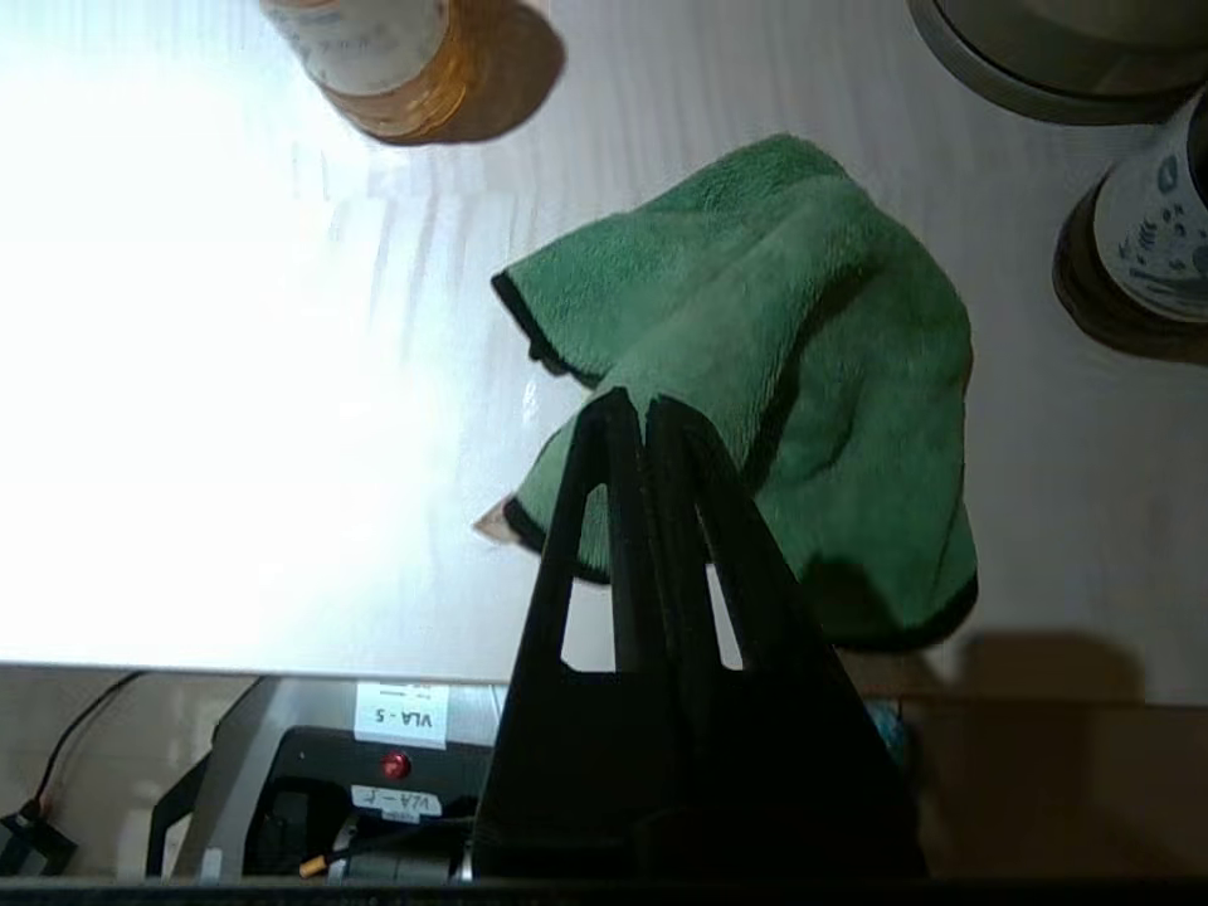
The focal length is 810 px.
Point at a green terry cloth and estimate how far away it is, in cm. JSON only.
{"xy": [751, 300], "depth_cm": 24.8}
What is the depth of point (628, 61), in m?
0.351
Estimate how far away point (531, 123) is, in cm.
35.4
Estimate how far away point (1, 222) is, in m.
0.388
